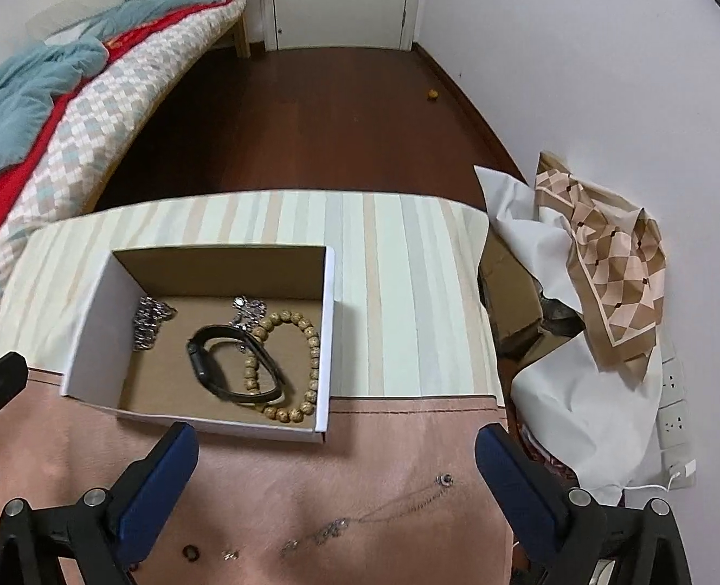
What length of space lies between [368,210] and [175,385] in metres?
0.246

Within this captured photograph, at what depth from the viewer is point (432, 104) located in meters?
1.376

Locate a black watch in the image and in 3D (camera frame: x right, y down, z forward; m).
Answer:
[230,365], at (-0.101, 0.056, 0.242)

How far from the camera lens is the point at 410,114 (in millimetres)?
1298

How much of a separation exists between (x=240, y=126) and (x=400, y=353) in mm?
1273

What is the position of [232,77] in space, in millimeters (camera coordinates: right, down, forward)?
(-657, -1202, 1461)

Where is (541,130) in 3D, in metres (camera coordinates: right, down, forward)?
(0.578, -0.524, 0.857)

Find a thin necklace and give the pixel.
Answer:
(366, 520)

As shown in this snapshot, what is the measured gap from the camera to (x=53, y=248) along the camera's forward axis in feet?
0.953

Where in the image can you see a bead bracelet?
[309, 373]

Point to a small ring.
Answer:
(191,553)

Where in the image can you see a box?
(95,335)

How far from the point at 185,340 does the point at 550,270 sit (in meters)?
0.677

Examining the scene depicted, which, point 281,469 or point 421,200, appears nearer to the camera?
point 281,469

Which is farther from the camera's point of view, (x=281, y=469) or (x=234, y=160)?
(x=234, y=160)

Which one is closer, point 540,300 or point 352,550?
point 352,550

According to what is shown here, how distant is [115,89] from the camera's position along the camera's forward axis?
0.492 meters

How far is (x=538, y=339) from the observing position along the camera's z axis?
1.943 feet

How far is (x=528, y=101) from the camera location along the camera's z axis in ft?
2.902

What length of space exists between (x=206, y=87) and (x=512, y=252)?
1.674 metres

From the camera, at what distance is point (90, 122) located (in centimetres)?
42.5

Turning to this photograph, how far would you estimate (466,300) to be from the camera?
0.293 metres
